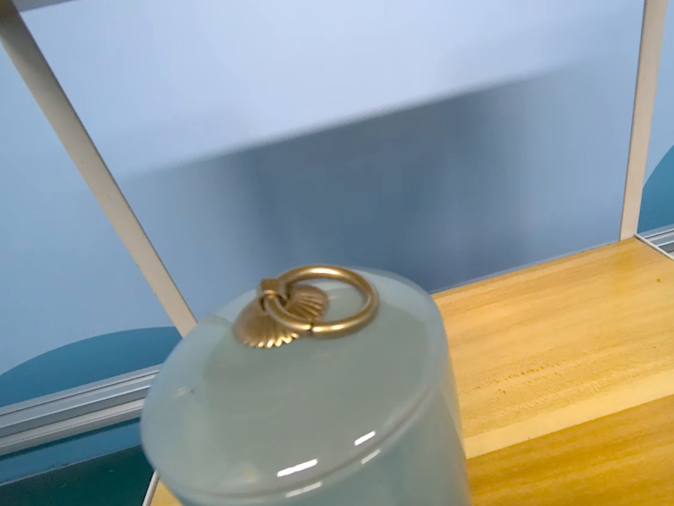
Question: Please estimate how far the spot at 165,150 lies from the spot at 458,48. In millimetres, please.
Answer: 245 mm

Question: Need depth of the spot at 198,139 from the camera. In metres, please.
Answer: 0.359 m

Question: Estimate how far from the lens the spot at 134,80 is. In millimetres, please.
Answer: 344 mm

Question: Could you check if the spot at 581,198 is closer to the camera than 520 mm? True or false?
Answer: true

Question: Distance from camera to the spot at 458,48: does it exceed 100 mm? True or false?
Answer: true

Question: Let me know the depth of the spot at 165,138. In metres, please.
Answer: 0.359 m

